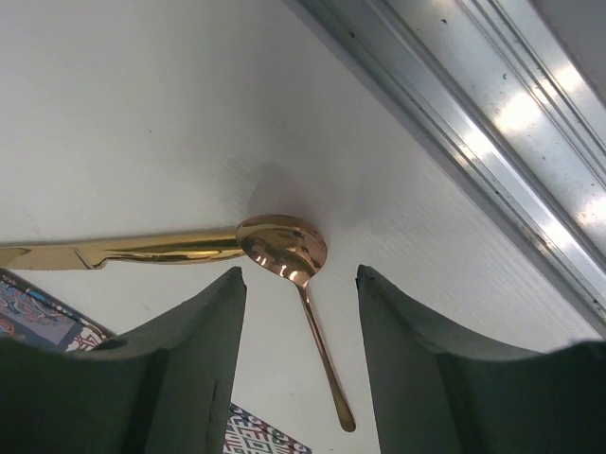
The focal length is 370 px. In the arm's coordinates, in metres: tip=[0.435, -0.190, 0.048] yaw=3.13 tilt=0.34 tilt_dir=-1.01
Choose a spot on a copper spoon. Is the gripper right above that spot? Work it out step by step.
Copper spoon: at (285, 245)
Where the gripper would land: (309, 245)
Gap right in the image ~ -0.011 m
Gap up in the image ~ 0.001 m
Image right, in the arm's axes = (cos(yaw), sin(yaw)) = (cos(3.13), sin(3.13)) = (-1.000, 0.012)
Image up, in the arm's axes = (-sin(yaw), cos(yaw)) = (-0.012, -1.000)
Move = gap right * image right + gap up * image up = -0.011 * (-1.000, 0.012) + 0.001 * (-0.012, -1.000) = (0.011, -0.001) m
New position = tip + move = (0.435, -0.190) + (0.011, -0.001) = (0.446, -0.191) m
Distance to move = sqrt(0.011**2 + (-0.001)**2) = 0.011 m
Lined up (within 0.02 m)? 0.011 < 0.02, so yes
